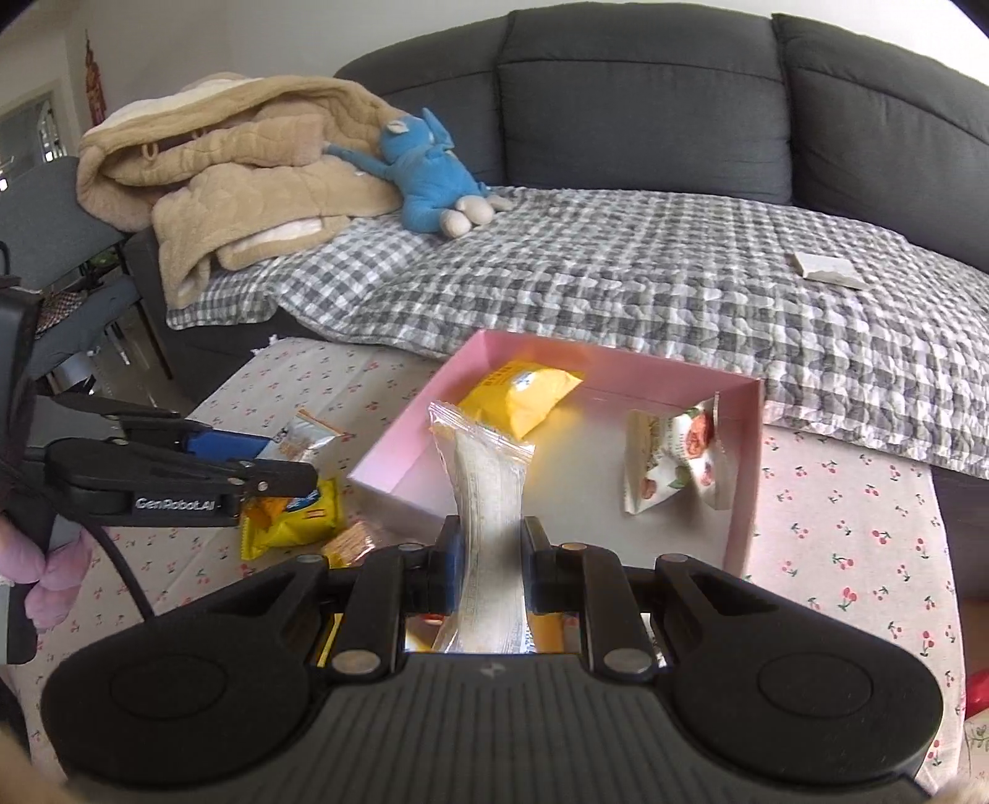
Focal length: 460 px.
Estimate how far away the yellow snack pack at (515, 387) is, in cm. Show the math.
True span ≈ 5.3 cm
Edges: (497, 369), (545, 417)
Apparent span = sqrt((545 - 497)^2 + (417 - 369)^2) = 68 px
Depth = focal length * true span / apparent span = 460 * 5.3 / 68 = 35.9 cm
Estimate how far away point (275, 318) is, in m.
0.606
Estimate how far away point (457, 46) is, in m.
0.792
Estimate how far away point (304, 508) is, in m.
0.320
